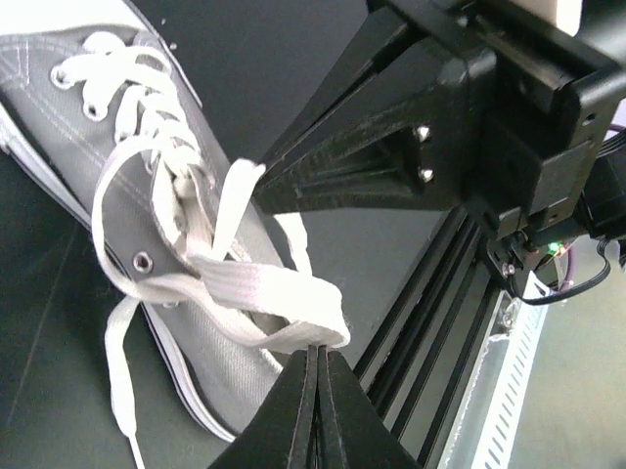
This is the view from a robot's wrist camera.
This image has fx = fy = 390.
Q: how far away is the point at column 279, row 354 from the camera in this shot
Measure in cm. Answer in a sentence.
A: It's 14.5 centimeters away.
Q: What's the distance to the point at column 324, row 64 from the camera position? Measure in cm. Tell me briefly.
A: Depth: 32.2 centimeters.
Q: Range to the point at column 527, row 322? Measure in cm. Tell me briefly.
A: Close to 39.3 centimeters.
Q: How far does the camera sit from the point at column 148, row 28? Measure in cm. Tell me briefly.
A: Somewhere near 18.6 centimeters.
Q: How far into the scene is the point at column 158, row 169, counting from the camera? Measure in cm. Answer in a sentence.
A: The point at column 158, row 169 sits about 13.5 centimeters away.
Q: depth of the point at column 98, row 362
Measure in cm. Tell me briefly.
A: Close to 16.4 centimeters.
